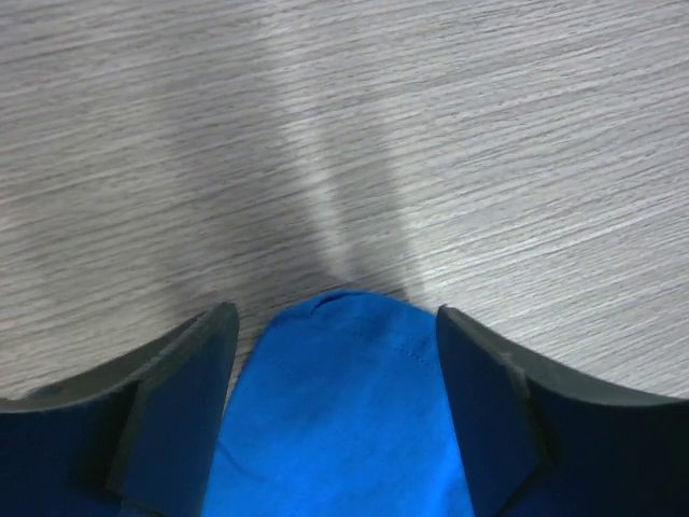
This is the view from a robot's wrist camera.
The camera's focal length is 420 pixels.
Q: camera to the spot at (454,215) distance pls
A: It's about 16.6 cm away.
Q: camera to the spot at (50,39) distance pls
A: It's about 12.9 cm away.
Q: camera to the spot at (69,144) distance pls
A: It's about 13.4 cm away.
